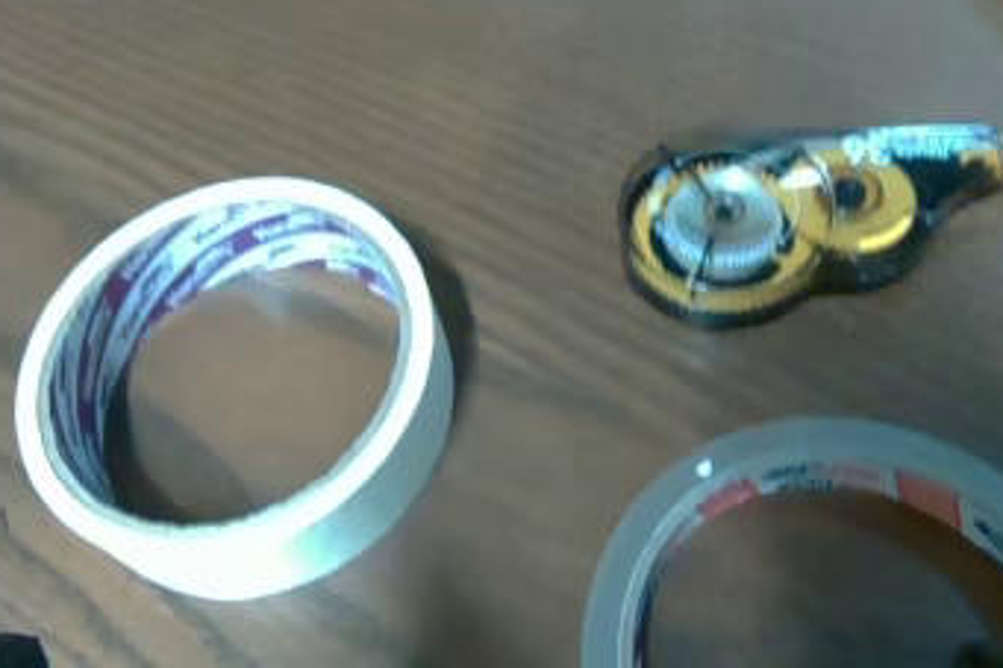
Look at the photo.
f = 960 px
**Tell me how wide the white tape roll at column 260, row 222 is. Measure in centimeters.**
8.8 centimeters

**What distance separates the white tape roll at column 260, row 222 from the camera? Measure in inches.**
8.9 inches

